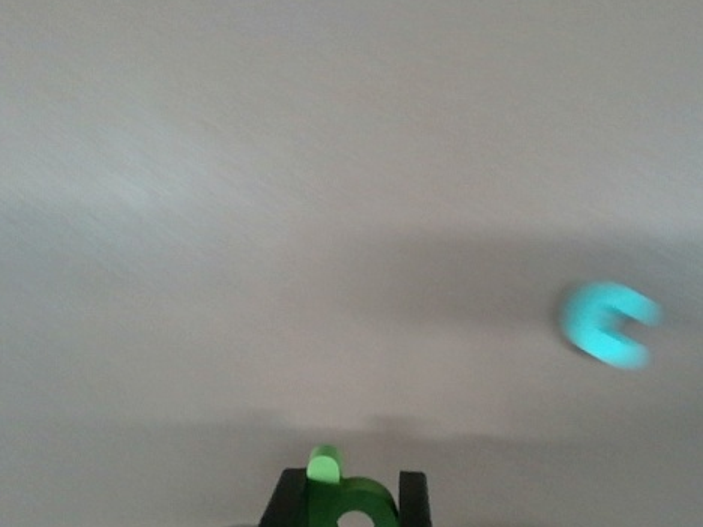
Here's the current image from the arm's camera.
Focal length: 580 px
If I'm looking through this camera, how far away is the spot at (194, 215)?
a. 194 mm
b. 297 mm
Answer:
a.
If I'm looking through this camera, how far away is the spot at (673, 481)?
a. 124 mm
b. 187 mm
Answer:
b.
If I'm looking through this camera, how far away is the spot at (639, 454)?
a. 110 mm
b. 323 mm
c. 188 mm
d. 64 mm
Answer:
c.
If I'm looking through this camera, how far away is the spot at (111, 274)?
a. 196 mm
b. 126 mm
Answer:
a.
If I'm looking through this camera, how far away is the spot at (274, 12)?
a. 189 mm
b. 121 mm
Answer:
a.
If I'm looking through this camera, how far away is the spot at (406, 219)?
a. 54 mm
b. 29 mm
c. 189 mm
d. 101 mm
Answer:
c.
